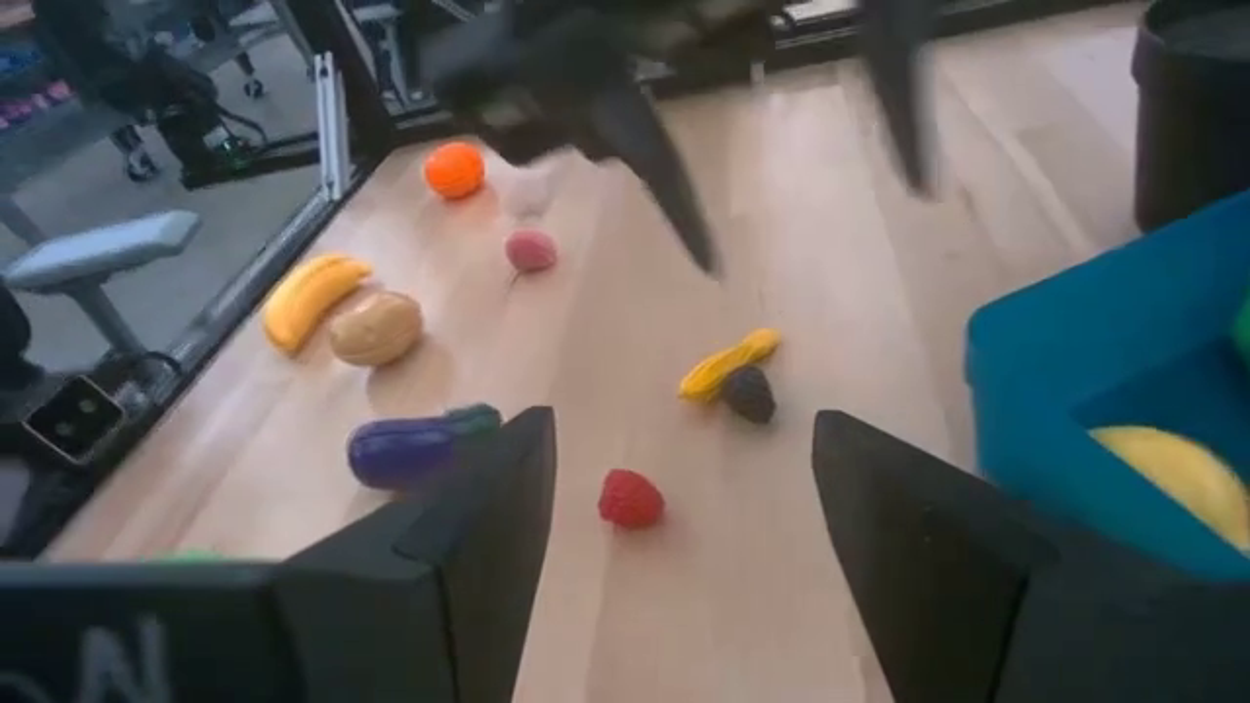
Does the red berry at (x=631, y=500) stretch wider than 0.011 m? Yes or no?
yes
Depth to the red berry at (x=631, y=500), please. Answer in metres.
0.262 m
